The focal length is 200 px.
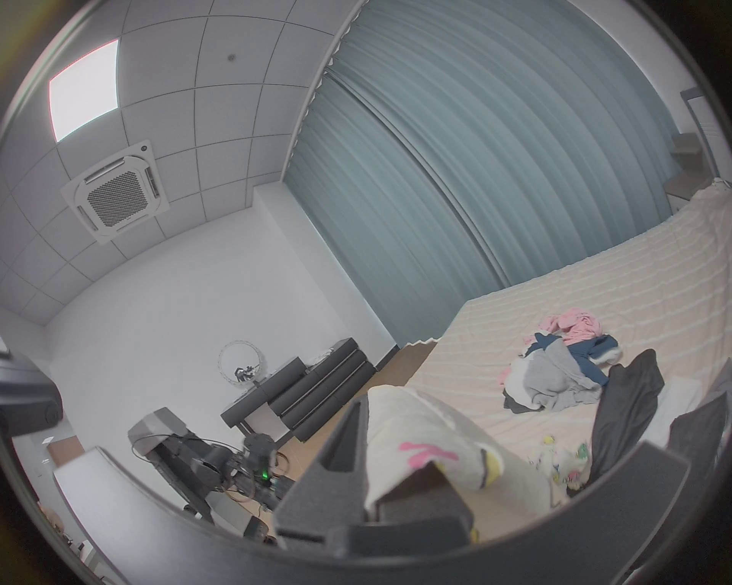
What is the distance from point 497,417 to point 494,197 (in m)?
1.28

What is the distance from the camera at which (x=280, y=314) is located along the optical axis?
2321 mm

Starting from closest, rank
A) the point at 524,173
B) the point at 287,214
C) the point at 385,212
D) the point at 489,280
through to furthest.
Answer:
the point at 524,173
the point at 489,280
the point at 385,212
the point at 287,214

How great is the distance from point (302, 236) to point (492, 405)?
2516 millimetres

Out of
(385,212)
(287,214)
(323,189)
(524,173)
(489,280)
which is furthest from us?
(287,214)

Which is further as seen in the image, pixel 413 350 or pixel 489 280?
pixel 413 350

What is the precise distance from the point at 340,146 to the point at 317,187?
63.4 cm

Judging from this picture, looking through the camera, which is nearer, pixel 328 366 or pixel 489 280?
pixel 489 280

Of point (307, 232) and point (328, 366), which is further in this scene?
point (307, 232)

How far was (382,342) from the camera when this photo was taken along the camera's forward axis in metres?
2.51

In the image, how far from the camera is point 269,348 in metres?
2.14

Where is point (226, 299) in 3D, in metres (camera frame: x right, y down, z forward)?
(-1.667, 0.082, 2.067)

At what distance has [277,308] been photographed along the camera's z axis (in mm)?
2329

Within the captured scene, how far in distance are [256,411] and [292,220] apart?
7.647ft

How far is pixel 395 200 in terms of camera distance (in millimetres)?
1613

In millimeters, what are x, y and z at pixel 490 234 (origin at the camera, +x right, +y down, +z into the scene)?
(880, -417, 1226)

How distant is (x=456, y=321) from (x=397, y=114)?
5.203 ft

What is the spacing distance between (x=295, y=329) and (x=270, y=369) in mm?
562

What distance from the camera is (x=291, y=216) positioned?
7.993 feet

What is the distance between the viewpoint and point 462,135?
3.290ft

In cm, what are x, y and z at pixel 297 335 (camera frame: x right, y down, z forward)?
(-83.7, 52.7, 234.0)

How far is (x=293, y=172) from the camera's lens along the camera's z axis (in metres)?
2.31

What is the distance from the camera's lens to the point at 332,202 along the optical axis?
213.1 centimetres
